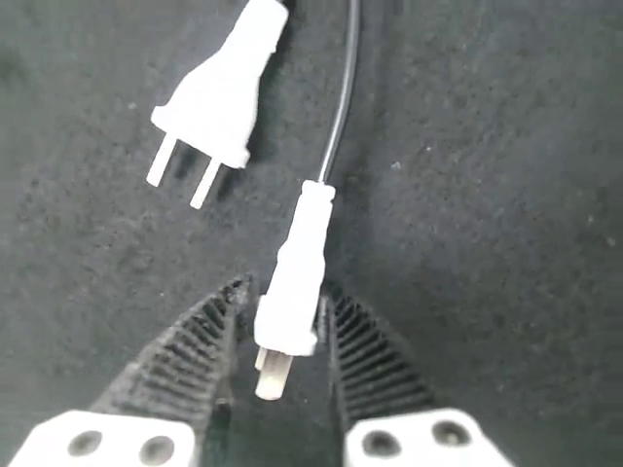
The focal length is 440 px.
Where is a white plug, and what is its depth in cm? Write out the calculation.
Pixel: (286, 310)
Endpoints: (268, 287), (318, 293)
Apparent size = sqrt((318 - 268)^2 + (293 - 287)^2) = 50 px
True size ≈ 1.3 cm
Distance = focal length * true size / apparent size = 440 * 1.3 / 50 = 11.4 cm
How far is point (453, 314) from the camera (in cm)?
12.4
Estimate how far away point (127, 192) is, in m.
0.124
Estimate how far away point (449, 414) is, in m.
0.079
